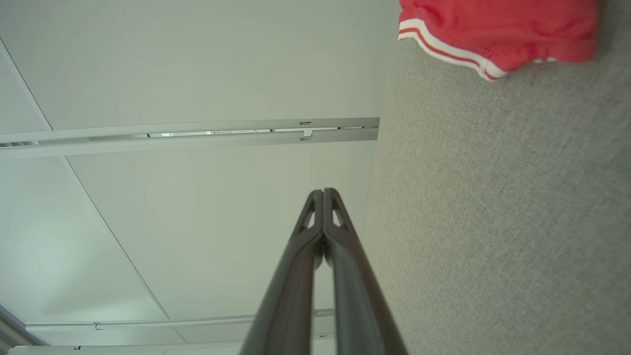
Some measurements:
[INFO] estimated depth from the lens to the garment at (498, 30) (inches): 5
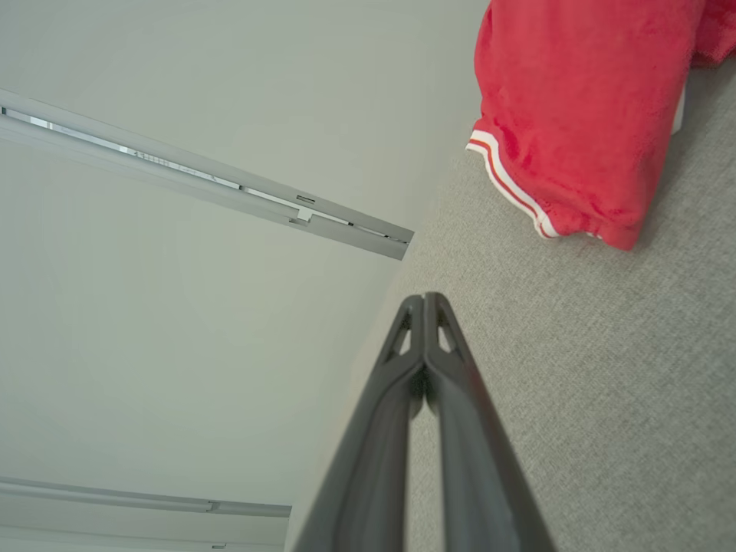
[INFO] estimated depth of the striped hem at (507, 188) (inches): 8
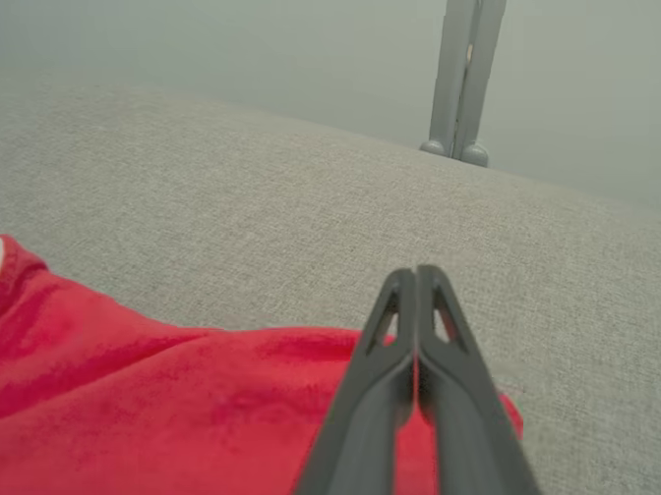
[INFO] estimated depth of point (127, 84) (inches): 20
